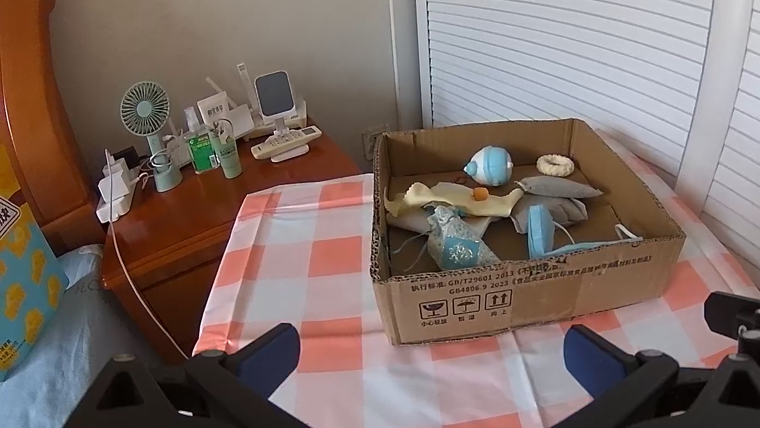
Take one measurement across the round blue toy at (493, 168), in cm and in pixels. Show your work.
Real size ≈ 4.8 cm
Edge pixels: (475, 152), (509, 181)
Apparent size = √((509 − 475)² + (181 − 152)²) = 45 px
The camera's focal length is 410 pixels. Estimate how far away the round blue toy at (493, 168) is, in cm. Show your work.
Depth = focal length × real size ÷ apparent size = 410 × 4.8 ÷ 45 = 43.7 cm
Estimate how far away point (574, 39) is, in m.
0.571
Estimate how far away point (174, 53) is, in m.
0.688
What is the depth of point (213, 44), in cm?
73.0
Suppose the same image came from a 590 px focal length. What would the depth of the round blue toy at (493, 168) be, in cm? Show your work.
Depth = focal length × real size ÷ apparent size = 590 × 4.8 ÷ 45 = 62.9 cm
